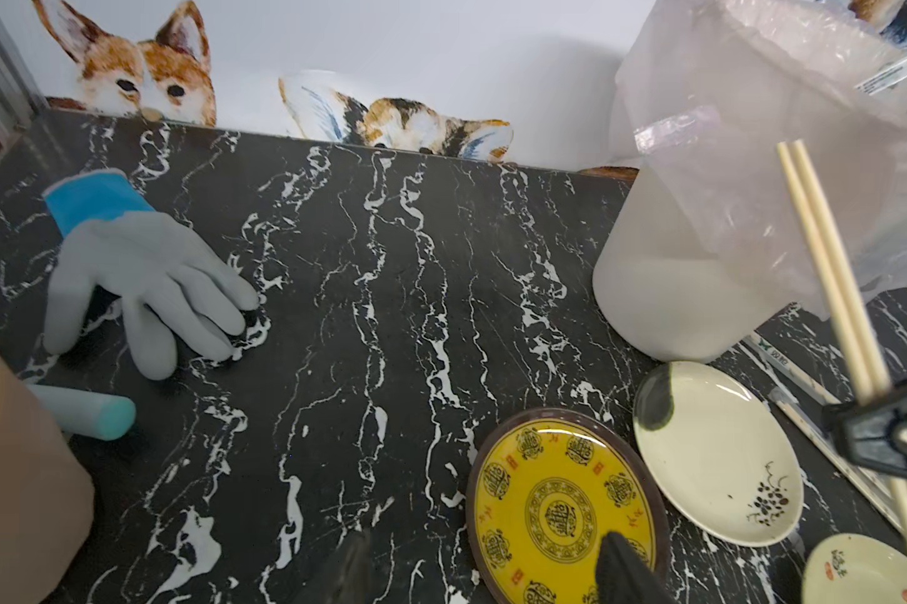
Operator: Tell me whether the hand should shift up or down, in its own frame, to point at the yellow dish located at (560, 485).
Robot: down
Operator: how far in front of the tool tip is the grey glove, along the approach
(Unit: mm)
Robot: approximately 257 millimetres
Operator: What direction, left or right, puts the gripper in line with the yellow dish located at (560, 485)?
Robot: right
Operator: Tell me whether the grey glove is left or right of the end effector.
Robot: left
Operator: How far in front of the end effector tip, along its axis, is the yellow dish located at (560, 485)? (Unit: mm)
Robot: approximately 168 millimetres
